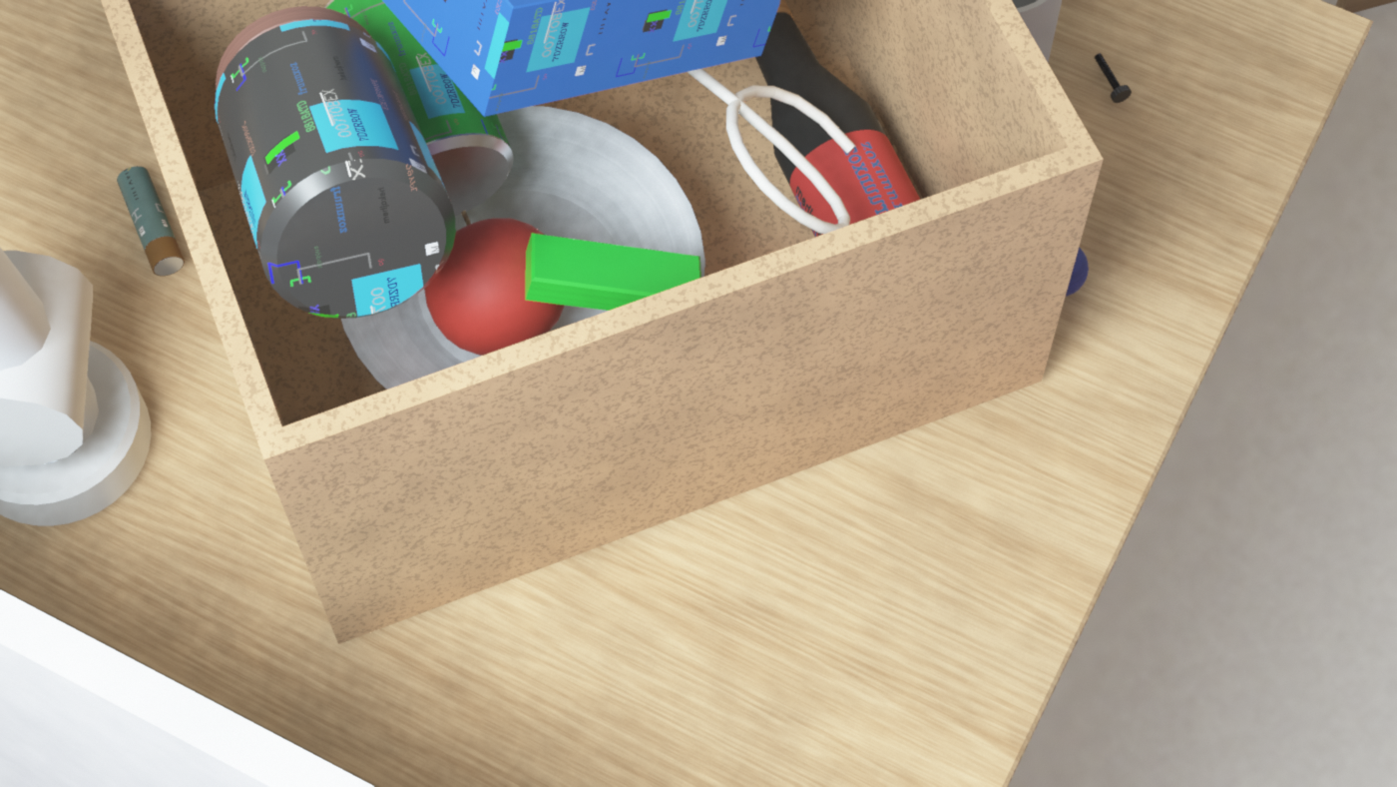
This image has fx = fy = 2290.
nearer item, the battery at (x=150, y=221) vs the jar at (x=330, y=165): The jar
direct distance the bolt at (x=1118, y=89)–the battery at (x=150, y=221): 0.553 meters
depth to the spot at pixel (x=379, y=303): 1.041 meters
